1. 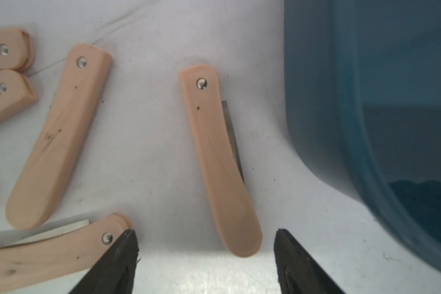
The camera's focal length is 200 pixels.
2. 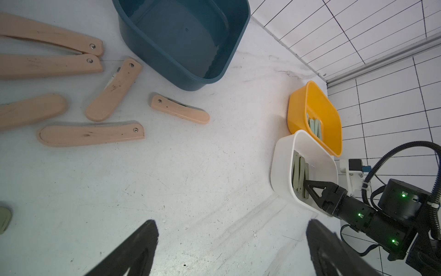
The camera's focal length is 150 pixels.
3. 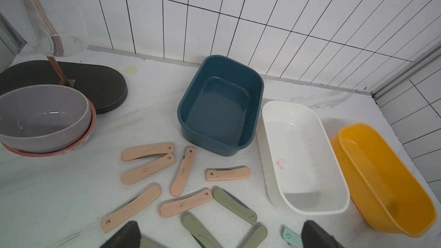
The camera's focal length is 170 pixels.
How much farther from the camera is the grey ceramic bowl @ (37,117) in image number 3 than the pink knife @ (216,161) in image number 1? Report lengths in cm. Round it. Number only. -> 17
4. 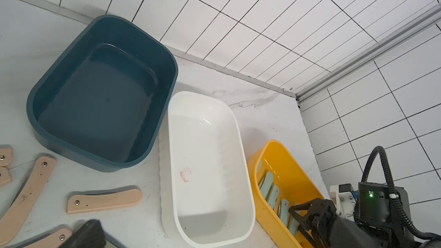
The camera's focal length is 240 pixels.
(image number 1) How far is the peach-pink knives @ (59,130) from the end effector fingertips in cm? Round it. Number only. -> 9
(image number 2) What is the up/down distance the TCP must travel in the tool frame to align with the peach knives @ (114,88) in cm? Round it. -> up by 5
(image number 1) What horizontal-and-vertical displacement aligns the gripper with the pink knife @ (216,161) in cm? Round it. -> right by 1 and up by 3
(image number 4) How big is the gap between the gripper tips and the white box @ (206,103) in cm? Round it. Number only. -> 39
